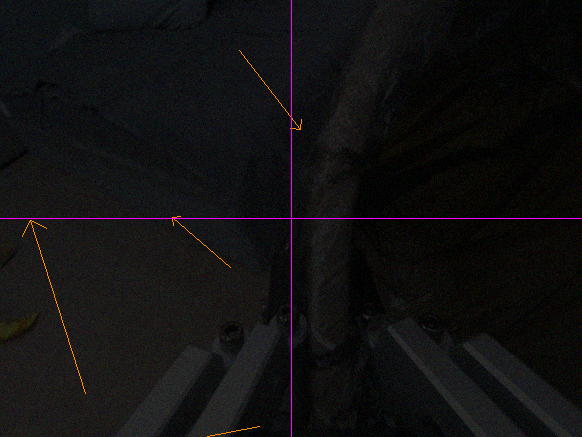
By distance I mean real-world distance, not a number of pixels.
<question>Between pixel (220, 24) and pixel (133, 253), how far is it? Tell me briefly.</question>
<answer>approx 542 mm</answer>
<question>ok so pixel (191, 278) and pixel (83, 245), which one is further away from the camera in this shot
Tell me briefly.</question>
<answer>It's pixel (83, 245).</answer>
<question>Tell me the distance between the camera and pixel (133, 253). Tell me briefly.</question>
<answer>The depth is 767 mm.</answer>
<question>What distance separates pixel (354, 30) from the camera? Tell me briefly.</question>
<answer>Looks like 729 mm.</answer>
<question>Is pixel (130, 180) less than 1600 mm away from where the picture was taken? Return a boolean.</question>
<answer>True</answer>
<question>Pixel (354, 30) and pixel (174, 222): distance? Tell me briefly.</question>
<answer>Roughly 582 mm.</answer>
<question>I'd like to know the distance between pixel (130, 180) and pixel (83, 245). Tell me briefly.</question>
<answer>Looks like 217 mm.</answer>
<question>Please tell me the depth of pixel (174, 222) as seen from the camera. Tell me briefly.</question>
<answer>The camera is 758 mm from pixel (174, 222).</answer>
